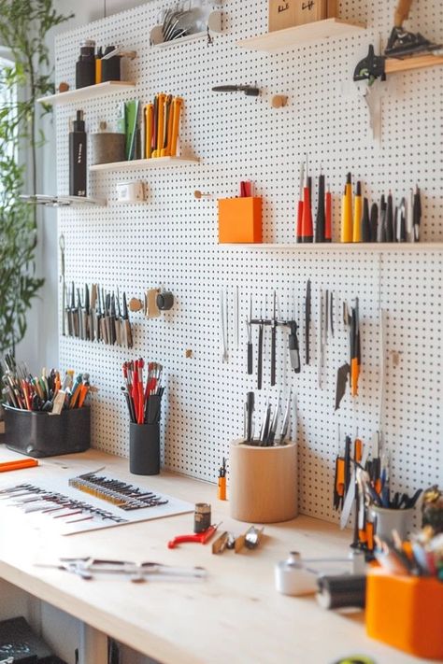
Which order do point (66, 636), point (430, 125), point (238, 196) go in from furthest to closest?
1. point (66, 636)
2. point (238, 196)
3. point (430, 125)

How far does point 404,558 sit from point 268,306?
34.5 inches

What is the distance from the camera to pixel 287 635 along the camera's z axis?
1.46 m

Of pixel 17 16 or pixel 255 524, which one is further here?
pixel 17 16

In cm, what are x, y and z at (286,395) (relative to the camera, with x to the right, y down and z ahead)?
(15, 15, 218)

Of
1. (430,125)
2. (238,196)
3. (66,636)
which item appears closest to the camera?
(430,125)

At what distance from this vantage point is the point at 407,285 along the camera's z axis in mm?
1877

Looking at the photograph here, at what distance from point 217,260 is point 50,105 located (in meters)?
1.07

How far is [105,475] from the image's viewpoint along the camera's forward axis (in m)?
2.46

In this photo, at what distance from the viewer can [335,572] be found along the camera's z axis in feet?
5.41

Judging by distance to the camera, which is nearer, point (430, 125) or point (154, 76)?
point (430, 125)

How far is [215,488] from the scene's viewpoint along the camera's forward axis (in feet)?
7.75

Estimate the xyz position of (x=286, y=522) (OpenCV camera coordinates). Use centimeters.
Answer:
(14, 42, 207)

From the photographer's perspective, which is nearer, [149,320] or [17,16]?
[149,320]

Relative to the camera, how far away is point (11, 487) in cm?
235

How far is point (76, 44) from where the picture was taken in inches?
112

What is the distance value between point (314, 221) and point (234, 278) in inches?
12.7

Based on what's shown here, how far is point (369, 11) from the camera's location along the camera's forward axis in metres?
1.91

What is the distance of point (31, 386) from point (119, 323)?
0.33 meters

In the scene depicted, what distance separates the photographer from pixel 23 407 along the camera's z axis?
2748 mm

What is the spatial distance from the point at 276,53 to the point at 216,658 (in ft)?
4.47

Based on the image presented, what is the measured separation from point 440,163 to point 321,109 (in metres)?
0.36

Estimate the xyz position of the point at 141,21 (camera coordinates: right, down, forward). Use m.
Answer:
(-0.22, -0.85, 2.56)
